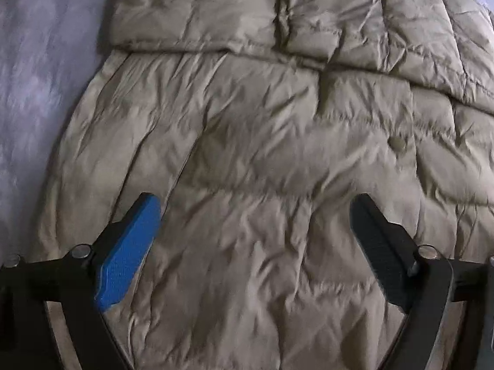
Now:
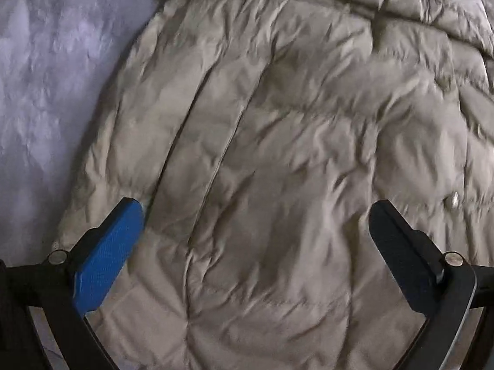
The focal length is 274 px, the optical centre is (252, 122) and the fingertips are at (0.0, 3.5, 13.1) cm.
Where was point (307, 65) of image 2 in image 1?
[235, 140]
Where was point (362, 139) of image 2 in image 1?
[292, 221]
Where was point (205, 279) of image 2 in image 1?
[147, 339]
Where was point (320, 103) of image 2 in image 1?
[248, 183]
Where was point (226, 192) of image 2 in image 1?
[158, 268]
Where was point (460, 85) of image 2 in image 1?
[419, 141]
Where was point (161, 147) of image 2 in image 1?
[101, 220]
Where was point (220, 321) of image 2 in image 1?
out of view
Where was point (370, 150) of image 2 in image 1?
[301, 232]
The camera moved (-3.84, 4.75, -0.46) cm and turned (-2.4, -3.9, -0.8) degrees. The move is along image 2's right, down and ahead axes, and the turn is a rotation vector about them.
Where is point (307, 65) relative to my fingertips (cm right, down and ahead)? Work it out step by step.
Match in image 1: (235, 140)
Lens distortion: small
With the camera's turn undone = (235, 140) rotated by (2.4, 3.9, 0.8) degrees = (254, 128)
Disparity in y = 128 - 65 = 63 px
Pixels from centre = 128 - 122 = 6 px
Depth = (focal length × move down - pixels from centre × move ahead) / disparity = (274 × 4.75 - 6 × (-0.46)) / 63 = (1301.5 - (-2.76)) / 63 = 1304.26 / 63 = 20.7 cm
Right of the camera ≈ 4.2 cm
Down from the camera ≈ -4.5 cm
From the fingertips = (right, down, depth) - fingertips = (4.2, -4.5, 20.7) - (0.0, 3.5, 13.1) = (4.2, -8.0, 7.6) cm
Would closing now pinch that exact spot? no
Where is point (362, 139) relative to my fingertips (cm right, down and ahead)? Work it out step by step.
Match in image 1: (292, 221)
Lens distortion: small
With the camera's turn undone = (292, 221) rotated by (2.4, 3.9, 0.8) degrees = (309, 210)
Disparity in y = 210 - 139 = 71 px
Pixels from centre = 210 - 122 = 88 px
Depth = (focal length × move down - pixels from centre × move ahead) / disparity = (274 × 4.75 - 88 × (-0.46)) / 71 = (1301.5 - (-40.48)) / 71 = 1341.98 / 71 = 18.9 cm
Right of the camera ≈ 8.1 cm
Down from the camera ≈ 1.3 cm
From the fingertips = (right, down, depth) - fingertips = (8.1, 1.3, 18.9) - (0.0, 3.5, 13.1) = (8.1, -2.2, 5.8) cm
Would closing now pinch that exact spot? no
